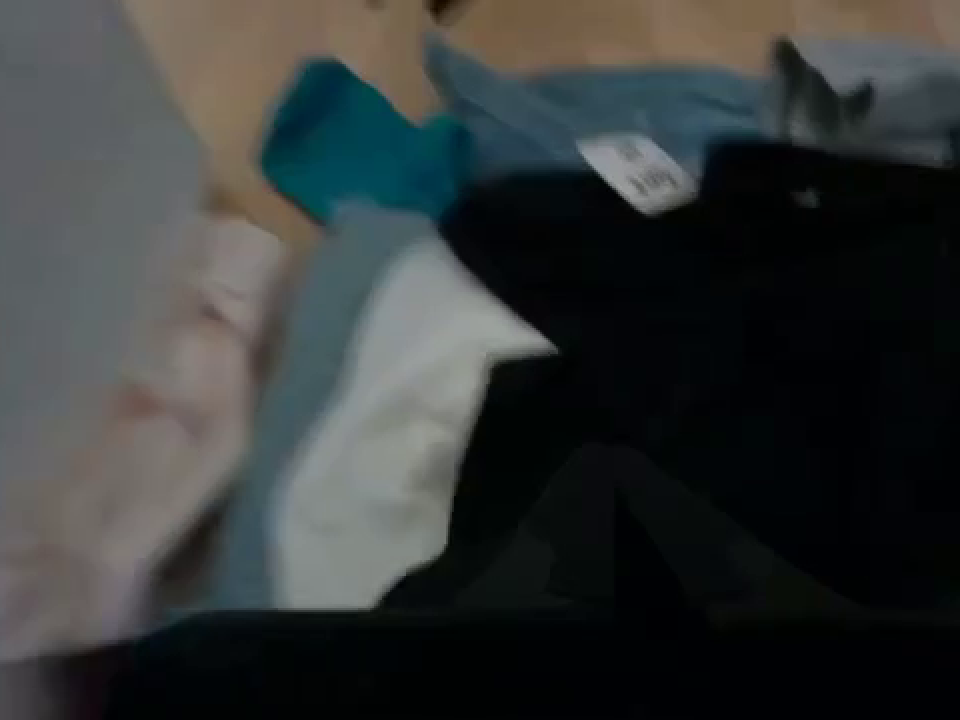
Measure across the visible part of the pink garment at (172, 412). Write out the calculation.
Actual span: about 18.8 cm
Endpoints: (26, 657), (277, 238)
Span in the image = sqrt((277 - 26)^2 + (657 - 238)^2) = 488 px
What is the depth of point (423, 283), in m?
0.223
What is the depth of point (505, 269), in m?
0.207
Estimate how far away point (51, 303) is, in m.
0.214
